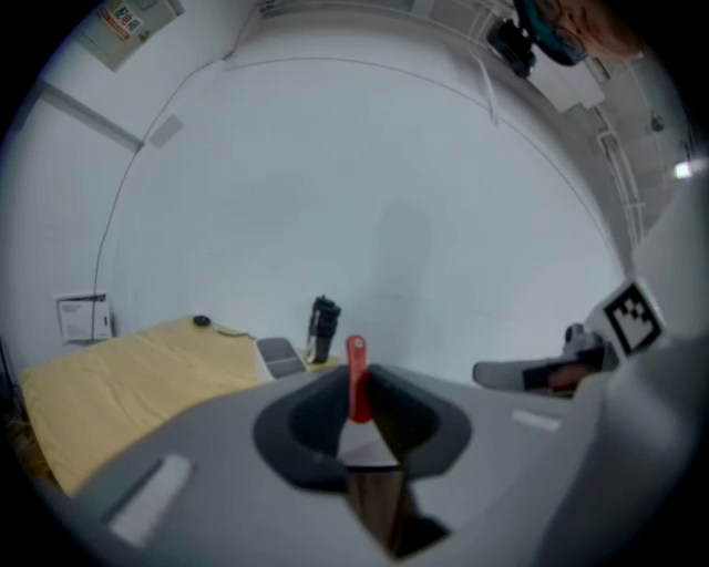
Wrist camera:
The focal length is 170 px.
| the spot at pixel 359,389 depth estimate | 4 inches |
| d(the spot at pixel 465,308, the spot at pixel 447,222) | 14 inches |
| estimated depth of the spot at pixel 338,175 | 21 inches |
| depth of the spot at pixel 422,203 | 22 inches |
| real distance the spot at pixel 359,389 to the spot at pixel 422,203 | 25 inches |
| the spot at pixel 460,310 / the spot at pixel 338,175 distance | 27 inches |
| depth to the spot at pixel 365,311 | 22 inches |
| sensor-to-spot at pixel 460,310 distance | 23 inches |
